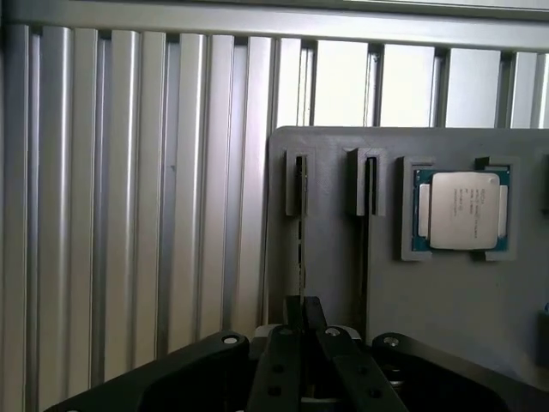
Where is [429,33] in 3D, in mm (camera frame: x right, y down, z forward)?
(92, -104, 198)

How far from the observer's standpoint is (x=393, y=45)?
0.198m

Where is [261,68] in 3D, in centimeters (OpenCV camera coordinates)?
(-0.7, -8.3, 19.8)

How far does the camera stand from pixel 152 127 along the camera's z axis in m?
0.199

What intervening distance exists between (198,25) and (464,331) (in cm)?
24.1

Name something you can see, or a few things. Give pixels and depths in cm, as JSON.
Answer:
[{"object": "ram", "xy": [301, 250], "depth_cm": 19.5}, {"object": "grey holder", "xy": [446, 300], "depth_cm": 20.0}, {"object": "processor chip", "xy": [463, 211], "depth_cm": 18.4}]

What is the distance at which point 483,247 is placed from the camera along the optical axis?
0.608 ft

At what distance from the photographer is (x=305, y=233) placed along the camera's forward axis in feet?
0.649

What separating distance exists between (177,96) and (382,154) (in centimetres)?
12.2

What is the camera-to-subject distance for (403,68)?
19.9cm

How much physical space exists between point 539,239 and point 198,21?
239 millimetres

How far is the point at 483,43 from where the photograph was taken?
19.8 cm

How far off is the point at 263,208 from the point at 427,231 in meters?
0.093

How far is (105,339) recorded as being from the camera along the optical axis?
0.673 feet

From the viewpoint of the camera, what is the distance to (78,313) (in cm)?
20.4
